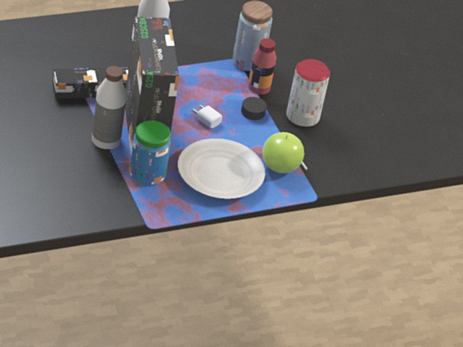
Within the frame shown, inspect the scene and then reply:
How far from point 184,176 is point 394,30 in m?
0.697

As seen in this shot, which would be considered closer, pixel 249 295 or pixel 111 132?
pixel 111 132

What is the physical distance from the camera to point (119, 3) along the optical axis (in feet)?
16.108

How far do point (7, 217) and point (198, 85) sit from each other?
53.6 centimetres

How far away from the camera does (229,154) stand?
3184 mm

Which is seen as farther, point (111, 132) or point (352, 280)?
point (352, 280)

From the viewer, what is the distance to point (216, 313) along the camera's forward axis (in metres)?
4.062

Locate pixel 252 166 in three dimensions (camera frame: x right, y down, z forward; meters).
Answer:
(0.040, -0.013, 3.162)

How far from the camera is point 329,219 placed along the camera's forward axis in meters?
4.359

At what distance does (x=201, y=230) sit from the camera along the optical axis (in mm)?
4263

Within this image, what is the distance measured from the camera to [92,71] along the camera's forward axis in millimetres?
3263

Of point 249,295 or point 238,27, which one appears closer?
point 238,27

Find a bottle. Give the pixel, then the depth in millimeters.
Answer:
[262, 67], 3295 millimeters

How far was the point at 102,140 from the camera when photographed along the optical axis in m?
3.148

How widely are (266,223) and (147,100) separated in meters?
1.312

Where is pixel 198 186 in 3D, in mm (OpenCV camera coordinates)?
(-60, 24, 3099)

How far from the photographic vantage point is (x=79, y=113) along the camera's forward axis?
10.585ft

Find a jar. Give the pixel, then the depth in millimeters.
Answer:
(251, 32), 3318 millimeters

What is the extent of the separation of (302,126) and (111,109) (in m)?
0.405
